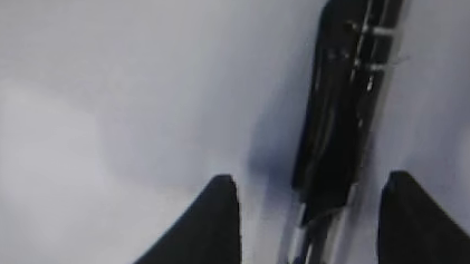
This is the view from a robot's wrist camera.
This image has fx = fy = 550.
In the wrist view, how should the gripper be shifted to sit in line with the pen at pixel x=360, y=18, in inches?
right: 0.4 / up: 1.5
